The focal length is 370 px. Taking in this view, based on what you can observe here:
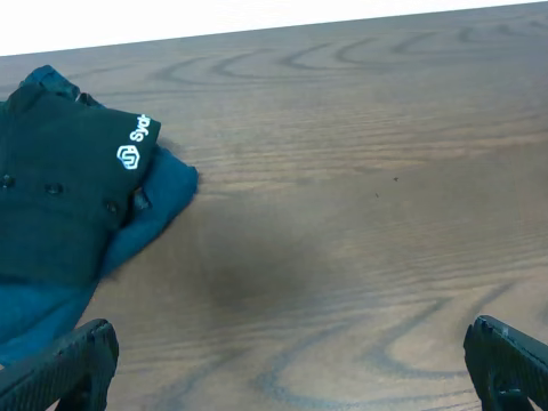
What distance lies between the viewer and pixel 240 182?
0.477 metres

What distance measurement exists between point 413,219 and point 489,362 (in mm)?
382

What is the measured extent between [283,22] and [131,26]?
25.8 centimetres

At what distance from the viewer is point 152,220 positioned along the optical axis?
399 millimetres

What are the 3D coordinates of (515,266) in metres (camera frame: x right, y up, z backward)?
(0.276, -0.070, -0.408)

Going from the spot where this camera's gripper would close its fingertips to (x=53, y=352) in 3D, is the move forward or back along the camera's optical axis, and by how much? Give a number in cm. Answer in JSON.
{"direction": "back", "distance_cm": 2.1}

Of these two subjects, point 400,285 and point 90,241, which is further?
point 400,285

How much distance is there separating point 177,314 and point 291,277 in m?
0.124

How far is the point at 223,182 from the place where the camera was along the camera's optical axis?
47.7 centimetres

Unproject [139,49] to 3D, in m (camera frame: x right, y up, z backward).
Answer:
(-0.225, 0.262, -0.632)

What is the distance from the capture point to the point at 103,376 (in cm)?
9.1

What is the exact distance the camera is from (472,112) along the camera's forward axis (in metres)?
0.544

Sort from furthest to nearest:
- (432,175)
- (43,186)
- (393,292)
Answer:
(432,175)
(393,292)
(43,186)

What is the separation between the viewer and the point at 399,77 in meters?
0.590

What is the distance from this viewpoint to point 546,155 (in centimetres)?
49.7

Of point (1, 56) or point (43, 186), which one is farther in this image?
point (1, 56)

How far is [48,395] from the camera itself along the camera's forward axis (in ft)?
0.235

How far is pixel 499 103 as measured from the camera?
21.85 inches

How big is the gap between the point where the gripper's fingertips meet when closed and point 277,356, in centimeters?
28.9

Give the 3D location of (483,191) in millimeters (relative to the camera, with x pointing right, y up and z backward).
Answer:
(271, 18, -465)

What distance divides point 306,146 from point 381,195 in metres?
0.123

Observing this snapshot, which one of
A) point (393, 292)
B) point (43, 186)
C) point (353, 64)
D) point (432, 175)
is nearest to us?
point (43, 186)

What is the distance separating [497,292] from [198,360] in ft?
1.061

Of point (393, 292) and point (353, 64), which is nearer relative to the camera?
point (393, 292)

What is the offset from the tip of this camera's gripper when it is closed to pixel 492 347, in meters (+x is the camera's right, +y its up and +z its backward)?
(0.046, 0.002, 0.014)

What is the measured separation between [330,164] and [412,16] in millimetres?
406

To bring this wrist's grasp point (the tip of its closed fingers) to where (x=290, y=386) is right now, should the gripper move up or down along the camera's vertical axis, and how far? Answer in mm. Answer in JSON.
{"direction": "down", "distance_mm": 136}
